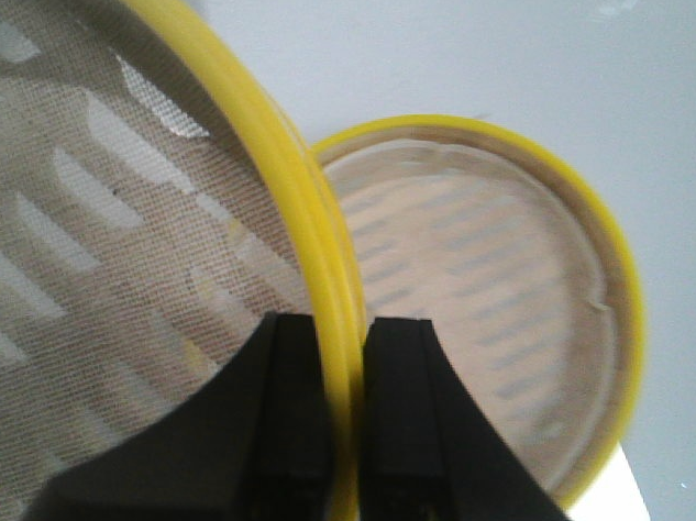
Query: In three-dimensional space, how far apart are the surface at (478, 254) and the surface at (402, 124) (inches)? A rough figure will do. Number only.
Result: 3
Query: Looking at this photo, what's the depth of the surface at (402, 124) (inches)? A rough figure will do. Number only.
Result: 11
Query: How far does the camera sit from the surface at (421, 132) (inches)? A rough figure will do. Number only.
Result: 11
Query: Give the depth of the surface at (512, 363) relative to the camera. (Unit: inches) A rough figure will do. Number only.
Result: 11
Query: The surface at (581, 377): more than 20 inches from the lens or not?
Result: No
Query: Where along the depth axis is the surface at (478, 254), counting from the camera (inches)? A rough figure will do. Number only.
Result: 11
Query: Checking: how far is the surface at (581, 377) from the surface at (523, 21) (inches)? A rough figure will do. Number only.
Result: 9
